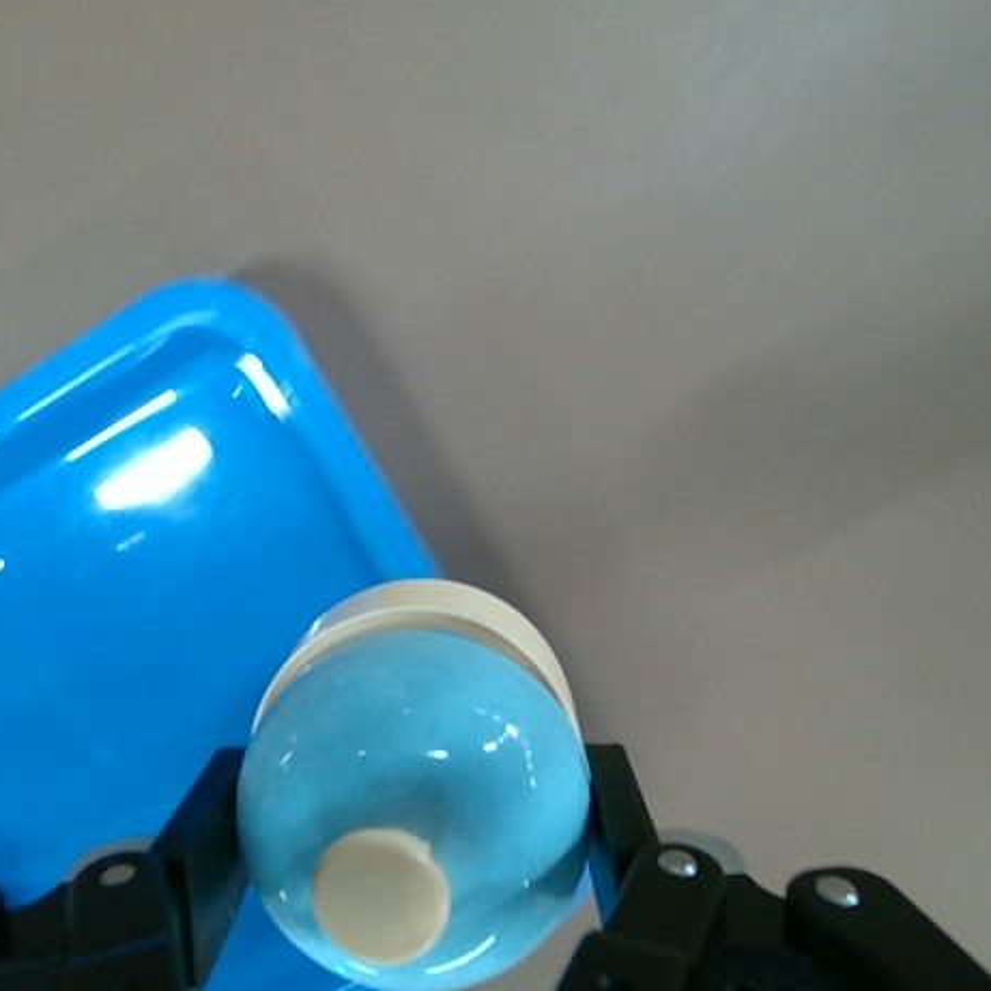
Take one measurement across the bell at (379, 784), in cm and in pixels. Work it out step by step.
True size: about 5.6 cm
Edge pixels: (239, 784), (590, 784)
Size in pixels = 590 - 239 = 351 px
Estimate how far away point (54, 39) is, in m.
0.287
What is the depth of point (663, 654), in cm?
30.9
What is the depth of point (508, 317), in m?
0.291
